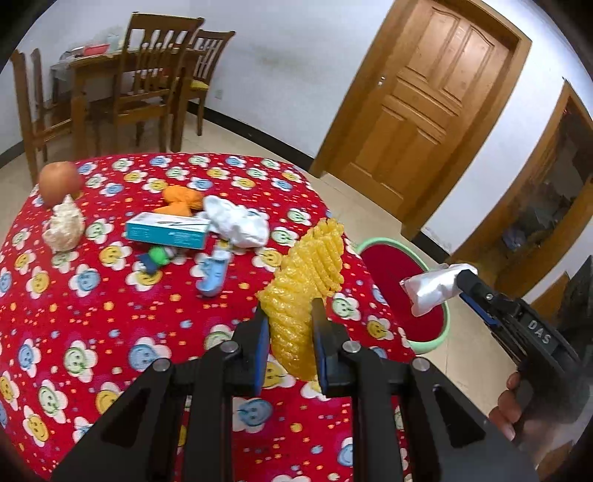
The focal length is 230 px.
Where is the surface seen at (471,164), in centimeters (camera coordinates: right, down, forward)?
(120.4, -54.8, 112.2)

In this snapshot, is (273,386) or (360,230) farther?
(360,230)

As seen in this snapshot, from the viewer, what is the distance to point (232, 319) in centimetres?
20.6

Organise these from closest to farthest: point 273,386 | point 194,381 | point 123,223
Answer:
point 194,381, point 273,386, point 123,223

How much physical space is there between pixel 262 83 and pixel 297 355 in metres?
1.98

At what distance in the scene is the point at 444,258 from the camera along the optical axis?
1558 mm

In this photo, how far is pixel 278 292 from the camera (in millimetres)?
100

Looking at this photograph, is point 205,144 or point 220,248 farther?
point 205,144

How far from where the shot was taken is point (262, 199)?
354 mm

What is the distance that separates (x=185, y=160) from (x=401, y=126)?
1.65 m

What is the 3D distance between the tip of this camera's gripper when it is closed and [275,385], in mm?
100

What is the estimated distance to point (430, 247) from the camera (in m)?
1.58

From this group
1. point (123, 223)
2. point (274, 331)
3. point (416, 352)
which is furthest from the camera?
point (416, 352)

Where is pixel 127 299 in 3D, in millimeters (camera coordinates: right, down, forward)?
(-161, 53, 173)

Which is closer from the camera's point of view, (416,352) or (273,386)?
(273,386)

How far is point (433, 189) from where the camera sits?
4.753 ft

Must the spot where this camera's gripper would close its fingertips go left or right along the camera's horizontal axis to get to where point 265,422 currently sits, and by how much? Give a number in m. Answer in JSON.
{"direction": "left", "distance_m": 0.024}

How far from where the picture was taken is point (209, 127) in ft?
5.88

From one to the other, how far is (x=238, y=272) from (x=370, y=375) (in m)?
0.20

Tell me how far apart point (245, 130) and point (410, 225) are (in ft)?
5.23

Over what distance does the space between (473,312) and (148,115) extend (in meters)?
2.56

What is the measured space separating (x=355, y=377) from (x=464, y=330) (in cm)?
169.3

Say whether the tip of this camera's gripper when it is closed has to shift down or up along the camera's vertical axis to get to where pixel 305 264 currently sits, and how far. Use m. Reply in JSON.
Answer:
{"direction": "up", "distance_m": 0.026}

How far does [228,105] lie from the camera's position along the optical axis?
1.74m

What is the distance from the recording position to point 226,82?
161.5cm

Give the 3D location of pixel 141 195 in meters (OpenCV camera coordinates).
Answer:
(-0.217, -0.071, 0.268)

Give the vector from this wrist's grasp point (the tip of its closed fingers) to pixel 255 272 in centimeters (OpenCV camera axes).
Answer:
(-4.3, -0.4, 12.3)
